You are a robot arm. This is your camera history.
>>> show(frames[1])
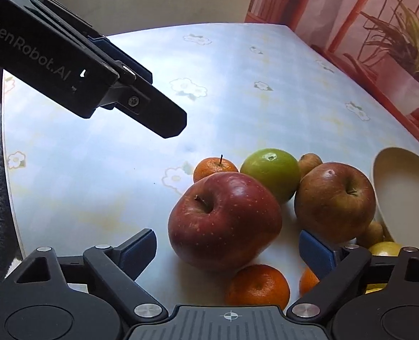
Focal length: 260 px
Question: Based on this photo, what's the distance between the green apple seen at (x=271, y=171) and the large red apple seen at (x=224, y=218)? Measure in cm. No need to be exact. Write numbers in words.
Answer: eight centimetres

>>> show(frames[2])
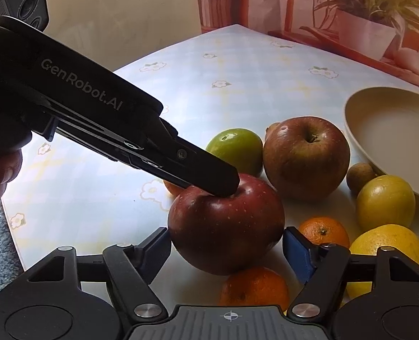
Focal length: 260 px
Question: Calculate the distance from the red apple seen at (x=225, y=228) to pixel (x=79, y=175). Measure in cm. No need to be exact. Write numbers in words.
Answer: twenty centimetres

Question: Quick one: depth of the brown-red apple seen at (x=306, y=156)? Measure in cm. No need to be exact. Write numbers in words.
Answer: seventeen centimetres

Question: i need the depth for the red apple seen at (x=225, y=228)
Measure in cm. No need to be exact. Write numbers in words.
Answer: twelve centimetres

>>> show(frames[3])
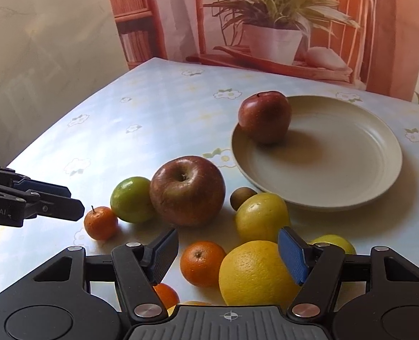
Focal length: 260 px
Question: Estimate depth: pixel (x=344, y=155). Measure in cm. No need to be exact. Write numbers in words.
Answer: twenty-eight centimetres

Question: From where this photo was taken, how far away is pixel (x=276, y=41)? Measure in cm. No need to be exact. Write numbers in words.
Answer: fifty-three centimetres

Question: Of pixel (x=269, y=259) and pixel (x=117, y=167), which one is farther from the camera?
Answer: pixel (x=117, y=167)

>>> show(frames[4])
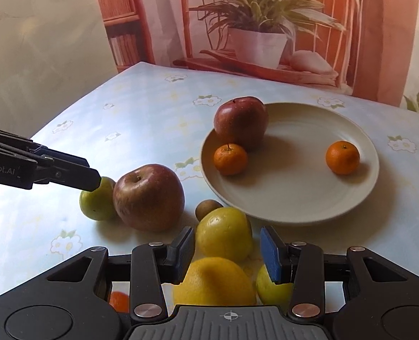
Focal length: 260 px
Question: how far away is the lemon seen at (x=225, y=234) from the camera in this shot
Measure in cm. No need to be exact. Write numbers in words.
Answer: twenty centimetres

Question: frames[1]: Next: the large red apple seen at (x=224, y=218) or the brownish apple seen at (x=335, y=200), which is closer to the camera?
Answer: the large red apple

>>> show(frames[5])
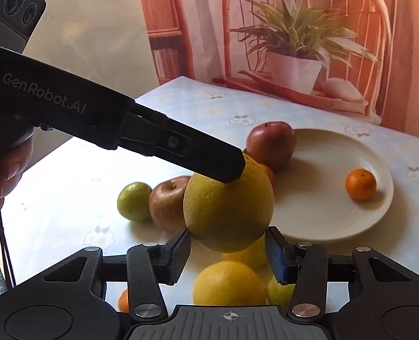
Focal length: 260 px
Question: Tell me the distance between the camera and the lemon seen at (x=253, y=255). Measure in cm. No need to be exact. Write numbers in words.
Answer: twenty-two centimetres

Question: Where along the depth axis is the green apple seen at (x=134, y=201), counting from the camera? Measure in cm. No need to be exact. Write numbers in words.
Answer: twenty-nine centimetres

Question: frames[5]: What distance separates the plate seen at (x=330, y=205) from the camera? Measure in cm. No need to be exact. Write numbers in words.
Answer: twenty-eight centimetres

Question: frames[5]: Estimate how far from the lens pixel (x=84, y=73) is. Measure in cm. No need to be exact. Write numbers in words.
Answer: ninety-nine centimetres

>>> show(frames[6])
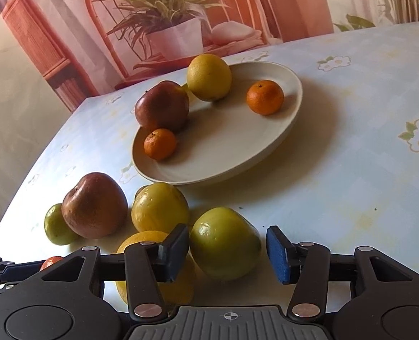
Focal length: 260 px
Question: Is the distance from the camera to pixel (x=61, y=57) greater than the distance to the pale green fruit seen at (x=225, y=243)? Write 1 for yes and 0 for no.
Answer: 1

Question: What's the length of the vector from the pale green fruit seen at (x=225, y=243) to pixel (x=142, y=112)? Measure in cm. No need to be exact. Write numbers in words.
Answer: twenty-one centimetres

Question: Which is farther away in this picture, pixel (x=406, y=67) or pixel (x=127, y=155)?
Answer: pixel (x=127, y=155)

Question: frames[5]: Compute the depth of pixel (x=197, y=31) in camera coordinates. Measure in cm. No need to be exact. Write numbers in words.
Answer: sixty-seven centimetres

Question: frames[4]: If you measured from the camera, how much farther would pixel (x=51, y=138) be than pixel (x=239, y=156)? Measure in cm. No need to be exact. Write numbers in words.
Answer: fifteen centimetres

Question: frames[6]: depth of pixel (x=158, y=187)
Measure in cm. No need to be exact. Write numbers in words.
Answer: twenty-one centimetres

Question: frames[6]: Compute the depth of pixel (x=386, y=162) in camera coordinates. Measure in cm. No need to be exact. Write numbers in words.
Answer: eighteen centimetres

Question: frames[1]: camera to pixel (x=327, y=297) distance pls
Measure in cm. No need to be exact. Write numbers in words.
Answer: six centimetres

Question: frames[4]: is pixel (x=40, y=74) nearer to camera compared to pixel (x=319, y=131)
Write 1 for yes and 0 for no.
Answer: 0

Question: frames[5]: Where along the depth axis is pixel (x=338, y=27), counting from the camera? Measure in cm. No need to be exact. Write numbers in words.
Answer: forty-three centimetres

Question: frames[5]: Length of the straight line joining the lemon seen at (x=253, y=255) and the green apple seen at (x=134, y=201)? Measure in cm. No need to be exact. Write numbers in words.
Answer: fifteen centimetres

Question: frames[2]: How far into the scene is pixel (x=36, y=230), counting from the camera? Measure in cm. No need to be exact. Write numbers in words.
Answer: twenty-one centimetres

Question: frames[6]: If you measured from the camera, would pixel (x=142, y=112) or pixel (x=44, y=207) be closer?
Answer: pixel (x=142, y=112)

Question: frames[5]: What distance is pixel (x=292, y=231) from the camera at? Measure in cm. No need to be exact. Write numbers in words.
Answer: twenty-six centimetres

